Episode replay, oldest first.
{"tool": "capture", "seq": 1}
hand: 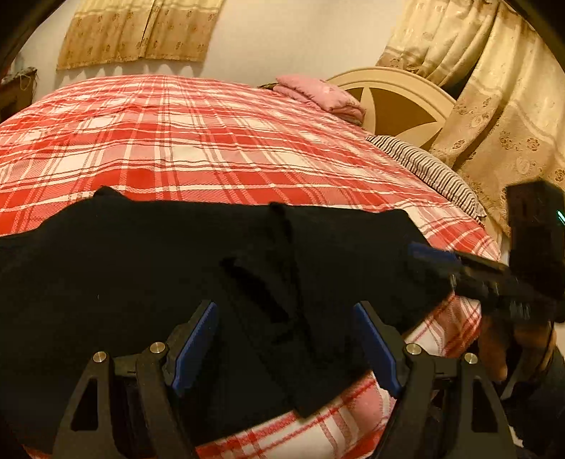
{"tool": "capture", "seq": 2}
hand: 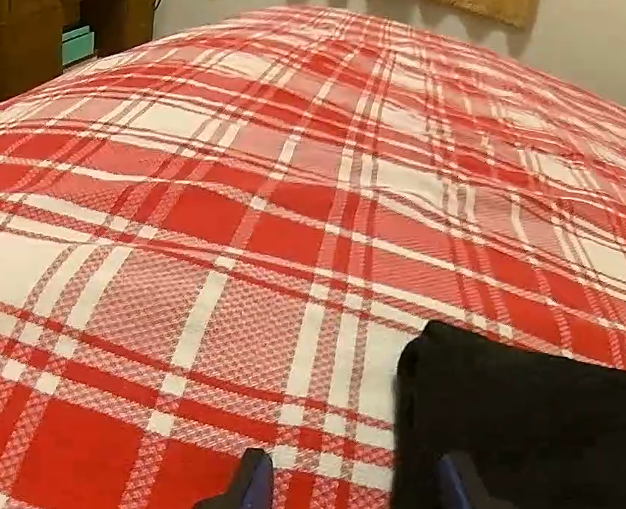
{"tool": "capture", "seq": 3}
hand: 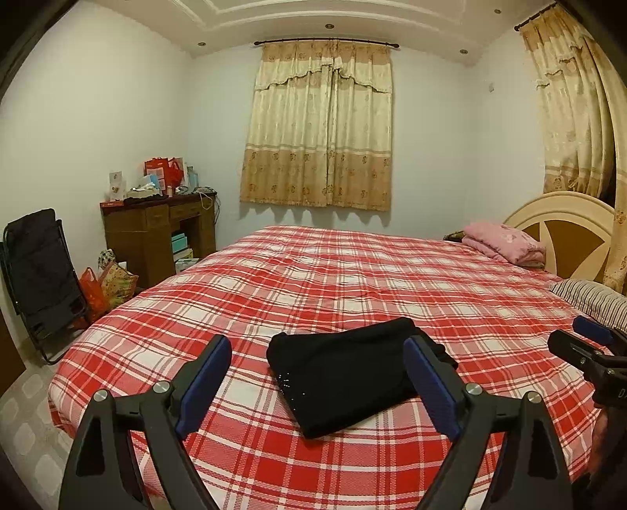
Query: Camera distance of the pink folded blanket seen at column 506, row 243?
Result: 110.5cm
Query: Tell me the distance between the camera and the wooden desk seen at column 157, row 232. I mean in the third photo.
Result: 153.3cm
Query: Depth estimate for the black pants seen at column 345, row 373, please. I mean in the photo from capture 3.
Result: 31.8cm
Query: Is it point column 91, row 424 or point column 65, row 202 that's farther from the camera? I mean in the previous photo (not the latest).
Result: point column 65, row 202
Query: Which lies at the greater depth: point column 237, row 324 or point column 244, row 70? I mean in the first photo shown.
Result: point column 244, row 70
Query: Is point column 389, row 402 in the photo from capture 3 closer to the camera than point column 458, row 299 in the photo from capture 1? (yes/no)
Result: no
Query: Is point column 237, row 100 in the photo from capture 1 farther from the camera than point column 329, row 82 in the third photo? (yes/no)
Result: no
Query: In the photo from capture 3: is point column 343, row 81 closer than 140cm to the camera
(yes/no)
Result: no
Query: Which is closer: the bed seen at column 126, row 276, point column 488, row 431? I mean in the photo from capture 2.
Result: point column 488, row 431
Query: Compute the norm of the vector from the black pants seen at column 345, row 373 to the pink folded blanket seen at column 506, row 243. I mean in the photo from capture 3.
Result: 138.1cm
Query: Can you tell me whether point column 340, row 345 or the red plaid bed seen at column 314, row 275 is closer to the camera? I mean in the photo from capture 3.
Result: point column 340, row 345
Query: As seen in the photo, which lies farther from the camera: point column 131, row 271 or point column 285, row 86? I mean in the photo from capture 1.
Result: point column 285, row 86
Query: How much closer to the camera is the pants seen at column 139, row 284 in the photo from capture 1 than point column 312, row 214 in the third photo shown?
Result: 231.8cm
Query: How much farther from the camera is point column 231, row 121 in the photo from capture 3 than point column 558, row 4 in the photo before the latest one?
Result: 39.1cm
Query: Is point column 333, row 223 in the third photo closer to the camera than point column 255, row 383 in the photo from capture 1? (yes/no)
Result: no
